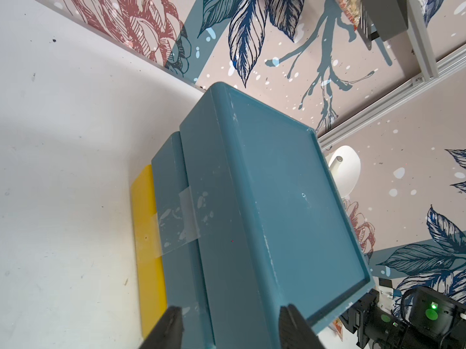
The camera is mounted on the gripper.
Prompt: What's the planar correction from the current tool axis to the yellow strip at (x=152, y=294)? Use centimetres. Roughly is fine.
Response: The gripper should go 9 cm to the left and 13 cm down.

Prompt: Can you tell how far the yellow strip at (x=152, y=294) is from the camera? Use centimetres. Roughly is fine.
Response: Somewhere near 25 cm.

